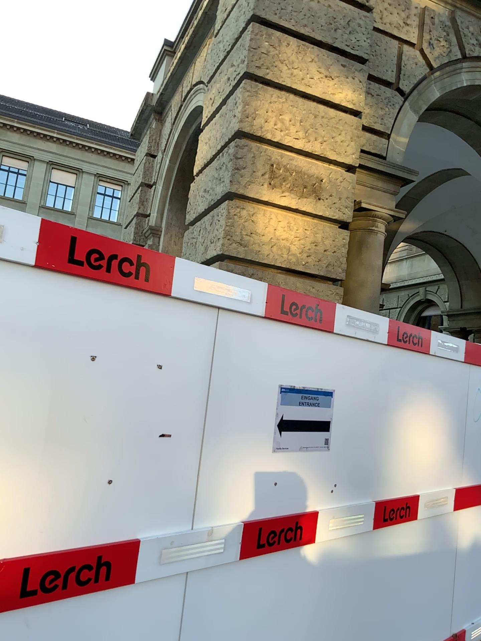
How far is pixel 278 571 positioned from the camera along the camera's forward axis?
93.8 inches

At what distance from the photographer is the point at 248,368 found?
224cm

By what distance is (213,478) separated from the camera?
212 centimetres

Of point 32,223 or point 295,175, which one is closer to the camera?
point 32,223

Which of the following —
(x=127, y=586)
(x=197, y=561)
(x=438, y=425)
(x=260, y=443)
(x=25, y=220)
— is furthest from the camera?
(x=438, y=425)

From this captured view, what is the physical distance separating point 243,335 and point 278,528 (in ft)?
2.90

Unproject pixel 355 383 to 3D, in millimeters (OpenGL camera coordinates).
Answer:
(609, -365, -2793)

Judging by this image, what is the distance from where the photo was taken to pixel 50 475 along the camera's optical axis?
1639 millimetres

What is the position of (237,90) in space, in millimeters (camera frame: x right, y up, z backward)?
(-13, 1868, -4453)

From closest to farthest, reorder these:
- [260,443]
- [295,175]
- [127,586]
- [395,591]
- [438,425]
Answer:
[127,586] → [260,443] → [395,591] → [438,425] → [295,175]

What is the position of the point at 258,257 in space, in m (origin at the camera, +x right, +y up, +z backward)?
(0.15, 0.45, -4.30)

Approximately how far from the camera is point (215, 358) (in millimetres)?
2109

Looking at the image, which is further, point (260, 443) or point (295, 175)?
point (295, 175)

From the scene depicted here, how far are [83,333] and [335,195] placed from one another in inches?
134

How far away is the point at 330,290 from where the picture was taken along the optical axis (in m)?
4.61

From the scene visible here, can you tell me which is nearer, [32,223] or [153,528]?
[32,223]

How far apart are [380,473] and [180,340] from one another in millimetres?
1621

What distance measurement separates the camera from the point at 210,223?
446 cm

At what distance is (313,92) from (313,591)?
3838 millimetres

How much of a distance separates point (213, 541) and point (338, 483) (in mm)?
851

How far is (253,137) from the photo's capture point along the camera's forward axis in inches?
172

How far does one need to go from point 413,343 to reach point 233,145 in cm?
224

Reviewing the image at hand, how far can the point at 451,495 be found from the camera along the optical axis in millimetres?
3600
